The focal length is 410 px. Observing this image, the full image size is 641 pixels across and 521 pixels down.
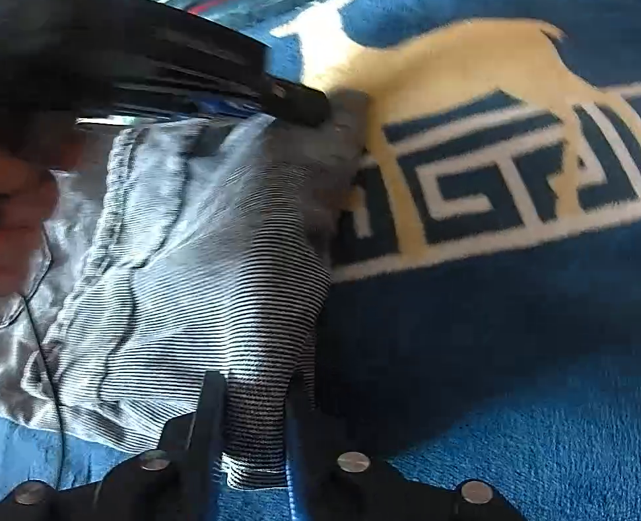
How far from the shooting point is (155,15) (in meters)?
0.094

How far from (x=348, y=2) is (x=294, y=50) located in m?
0.056

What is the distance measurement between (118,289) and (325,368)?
4.45 inches

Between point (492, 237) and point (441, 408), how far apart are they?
2.43 inches

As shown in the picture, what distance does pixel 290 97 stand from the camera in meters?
0.167

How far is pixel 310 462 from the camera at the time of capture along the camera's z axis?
7.9cm

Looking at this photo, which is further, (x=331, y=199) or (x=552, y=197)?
(x=331, y=199)

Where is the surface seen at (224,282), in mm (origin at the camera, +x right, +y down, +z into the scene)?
(-32, 7, 133)

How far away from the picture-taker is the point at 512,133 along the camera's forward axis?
149mm

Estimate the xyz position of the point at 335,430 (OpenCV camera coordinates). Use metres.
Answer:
(0.005, 0.041, 0.093)

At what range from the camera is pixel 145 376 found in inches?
5.54

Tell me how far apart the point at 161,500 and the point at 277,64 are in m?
0.246

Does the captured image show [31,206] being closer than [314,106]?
Yes

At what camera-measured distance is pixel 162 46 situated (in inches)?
3.92

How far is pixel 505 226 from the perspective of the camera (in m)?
0.137

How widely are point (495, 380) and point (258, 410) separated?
0.074m

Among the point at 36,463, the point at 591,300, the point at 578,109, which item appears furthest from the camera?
the point at 36,463

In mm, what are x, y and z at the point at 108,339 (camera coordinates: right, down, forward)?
(-99, 37, 170)

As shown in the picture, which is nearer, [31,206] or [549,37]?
[31,206]

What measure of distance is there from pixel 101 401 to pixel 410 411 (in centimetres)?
13.1

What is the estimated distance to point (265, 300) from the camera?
12.5 centimetres

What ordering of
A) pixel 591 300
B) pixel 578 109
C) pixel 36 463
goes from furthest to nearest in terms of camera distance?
pixel 36 463 → pixel 578 109 → pixel 591 300

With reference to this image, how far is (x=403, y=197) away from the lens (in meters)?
0.161
